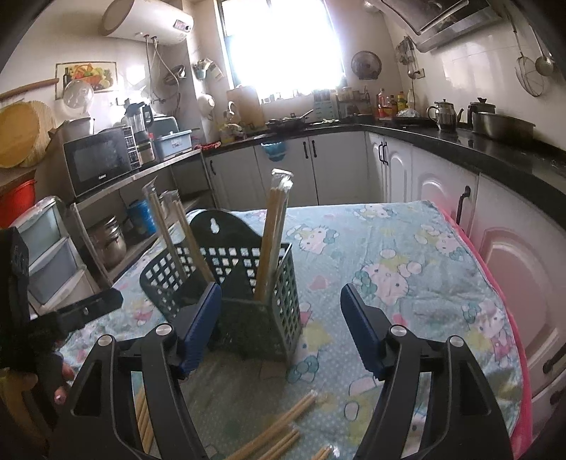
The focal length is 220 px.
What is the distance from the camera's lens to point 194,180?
1738 mm

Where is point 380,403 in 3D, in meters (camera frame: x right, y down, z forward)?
(0.029, 0.050, 0.044)

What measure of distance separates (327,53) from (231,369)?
2415mm

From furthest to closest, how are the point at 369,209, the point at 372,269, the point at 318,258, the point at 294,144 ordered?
the point at 294,144 > the point at 369,209 > the point at 318,258 > the point at 372,269

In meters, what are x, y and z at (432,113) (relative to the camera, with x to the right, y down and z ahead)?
(1.140, -0.900, 1.157)

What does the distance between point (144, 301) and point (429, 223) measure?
629 millimetres

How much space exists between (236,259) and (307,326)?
0.125m

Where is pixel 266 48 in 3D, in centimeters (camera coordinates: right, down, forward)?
(-15.0, -190.6, 163.5)

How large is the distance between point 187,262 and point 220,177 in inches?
61.36

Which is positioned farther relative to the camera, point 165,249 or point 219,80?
point 219,80

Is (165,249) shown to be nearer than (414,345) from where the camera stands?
No

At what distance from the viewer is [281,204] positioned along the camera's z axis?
0.155 metres

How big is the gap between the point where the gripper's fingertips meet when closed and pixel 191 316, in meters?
0.060

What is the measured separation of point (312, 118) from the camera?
1.814m

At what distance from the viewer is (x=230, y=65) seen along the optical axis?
1748mm

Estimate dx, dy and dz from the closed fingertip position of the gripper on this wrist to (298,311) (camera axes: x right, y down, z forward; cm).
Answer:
(1.9, 5.8, 12.0)

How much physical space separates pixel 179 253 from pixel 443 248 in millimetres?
448

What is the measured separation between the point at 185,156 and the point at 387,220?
1.404m

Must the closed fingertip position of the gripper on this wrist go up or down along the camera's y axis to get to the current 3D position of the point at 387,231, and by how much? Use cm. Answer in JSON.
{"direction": "up", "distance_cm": 3.9}

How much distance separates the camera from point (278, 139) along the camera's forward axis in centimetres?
147.7

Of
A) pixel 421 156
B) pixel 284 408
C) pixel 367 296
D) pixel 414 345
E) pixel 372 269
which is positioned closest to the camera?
pixel 414 345

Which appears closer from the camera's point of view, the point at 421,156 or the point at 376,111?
the point at 421,156

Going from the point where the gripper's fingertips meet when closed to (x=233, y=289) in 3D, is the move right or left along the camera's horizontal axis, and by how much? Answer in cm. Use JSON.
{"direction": "left", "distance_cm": 5.2}

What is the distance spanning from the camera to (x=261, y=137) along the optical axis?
1544mm

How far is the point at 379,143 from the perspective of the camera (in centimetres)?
108.3

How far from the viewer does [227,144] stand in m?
1.600

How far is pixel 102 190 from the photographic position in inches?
29.58
